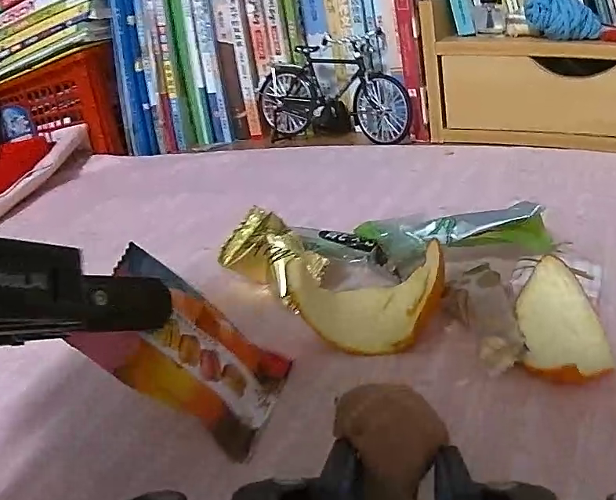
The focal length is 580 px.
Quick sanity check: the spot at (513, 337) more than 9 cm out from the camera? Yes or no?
yes
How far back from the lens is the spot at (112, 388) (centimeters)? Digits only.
26.1
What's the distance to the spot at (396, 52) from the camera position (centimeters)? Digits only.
52.1
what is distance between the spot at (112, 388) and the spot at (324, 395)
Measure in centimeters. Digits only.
10.5
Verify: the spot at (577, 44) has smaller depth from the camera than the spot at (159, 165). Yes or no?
yes
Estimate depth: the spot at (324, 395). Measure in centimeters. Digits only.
23.1
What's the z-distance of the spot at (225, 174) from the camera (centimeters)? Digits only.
52.0
